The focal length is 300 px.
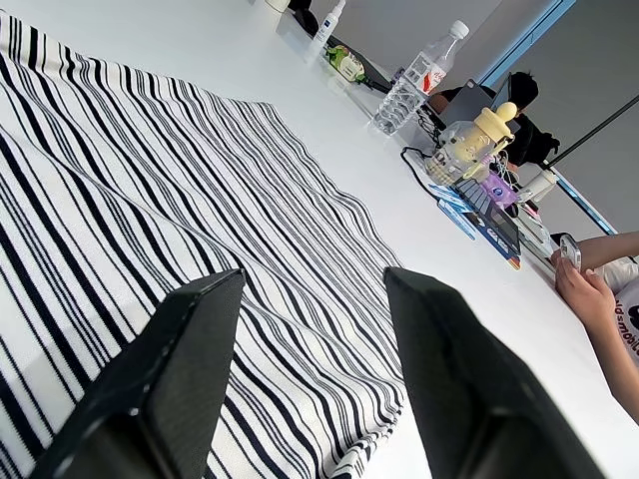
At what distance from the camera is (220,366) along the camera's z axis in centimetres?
8.4

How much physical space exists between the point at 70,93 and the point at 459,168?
1.998 ft

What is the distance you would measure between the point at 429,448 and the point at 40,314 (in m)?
0.140

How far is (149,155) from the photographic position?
20.3cm

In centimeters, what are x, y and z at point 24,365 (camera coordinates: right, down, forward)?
(-10.1, 3.7, 10.3)

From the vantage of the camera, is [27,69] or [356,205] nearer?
[27,69]

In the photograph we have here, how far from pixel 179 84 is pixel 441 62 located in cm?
49.8

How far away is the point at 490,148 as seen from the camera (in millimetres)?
585

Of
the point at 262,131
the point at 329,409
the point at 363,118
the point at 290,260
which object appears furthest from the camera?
the point at 363,118

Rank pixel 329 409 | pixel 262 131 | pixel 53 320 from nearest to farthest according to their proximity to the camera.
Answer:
pixel 53 320
pixel 329 409
pixel 262 131

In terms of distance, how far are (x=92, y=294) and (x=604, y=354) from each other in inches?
28.94

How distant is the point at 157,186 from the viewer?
0.618ft

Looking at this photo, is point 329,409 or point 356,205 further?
point 356,205

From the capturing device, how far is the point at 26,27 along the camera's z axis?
0.183m

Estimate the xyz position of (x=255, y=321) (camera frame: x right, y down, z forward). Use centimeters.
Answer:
(-3.4, 3.6, 16.8)

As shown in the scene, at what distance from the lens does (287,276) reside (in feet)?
0.687

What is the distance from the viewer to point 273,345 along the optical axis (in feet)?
0.545

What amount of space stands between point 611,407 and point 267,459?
52.8cm

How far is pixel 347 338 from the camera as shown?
203 mm

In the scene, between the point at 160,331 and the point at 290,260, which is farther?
the point at 290,260

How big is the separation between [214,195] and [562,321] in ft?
1.907

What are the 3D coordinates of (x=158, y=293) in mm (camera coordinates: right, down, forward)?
(-75, 17, 144)

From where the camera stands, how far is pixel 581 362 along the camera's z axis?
44.2 cm
